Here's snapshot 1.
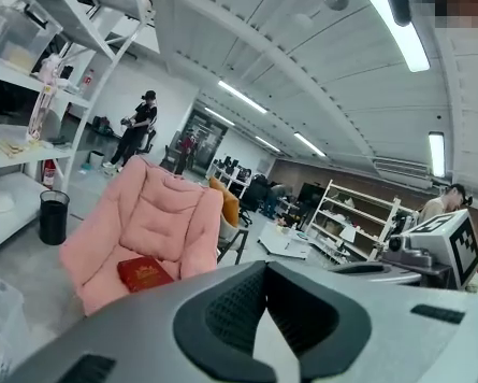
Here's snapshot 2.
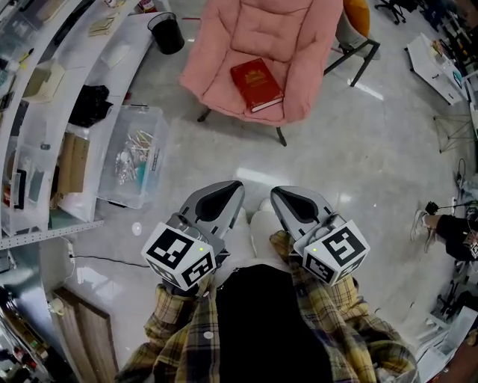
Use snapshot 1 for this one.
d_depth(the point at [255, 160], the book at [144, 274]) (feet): 14.3
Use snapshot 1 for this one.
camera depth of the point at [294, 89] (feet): 8.2
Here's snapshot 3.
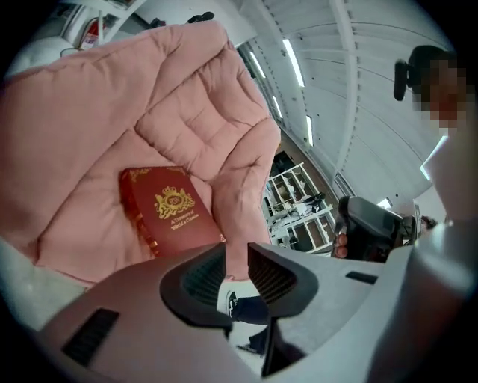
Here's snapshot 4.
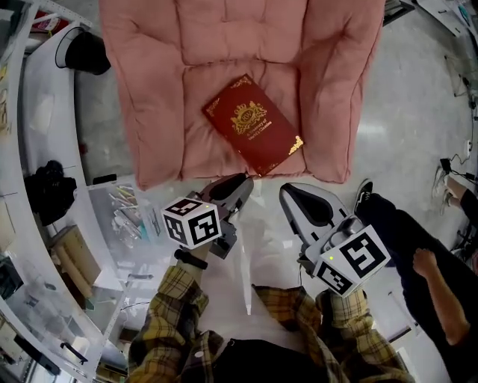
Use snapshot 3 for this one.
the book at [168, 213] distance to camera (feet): 0.7
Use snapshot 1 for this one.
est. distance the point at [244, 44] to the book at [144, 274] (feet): 9.8
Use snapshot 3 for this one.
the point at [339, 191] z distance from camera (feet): 9.9
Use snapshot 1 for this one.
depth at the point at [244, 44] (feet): 6.6
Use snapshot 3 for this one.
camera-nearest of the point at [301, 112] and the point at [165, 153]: point at [165, 153]
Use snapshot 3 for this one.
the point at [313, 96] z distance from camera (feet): 7.3
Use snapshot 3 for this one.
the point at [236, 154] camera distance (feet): 1.6
